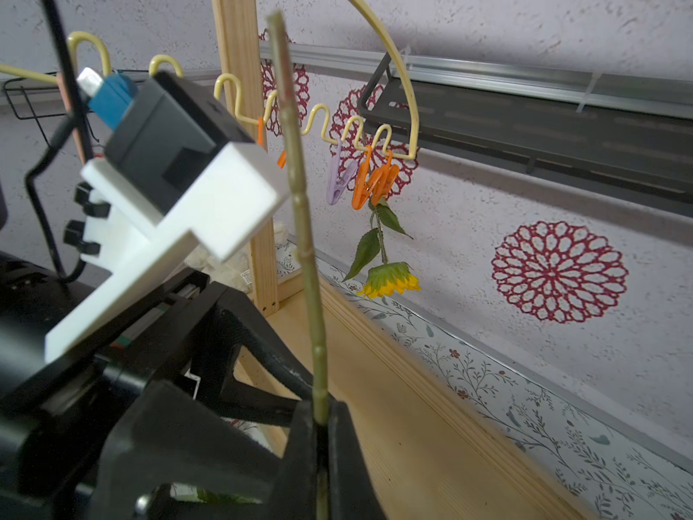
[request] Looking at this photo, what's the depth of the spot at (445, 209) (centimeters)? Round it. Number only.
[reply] 56
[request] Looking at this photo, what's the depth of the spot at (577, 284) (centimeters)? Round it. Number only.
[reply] 49
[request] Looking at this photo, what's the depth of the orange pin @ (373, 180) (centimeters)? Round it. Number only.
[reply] 40
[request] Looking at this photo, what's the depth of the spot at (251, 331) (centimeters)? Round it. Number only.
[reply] 14
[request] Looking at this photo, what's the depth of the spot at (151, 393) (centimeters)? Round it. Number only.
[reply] 9
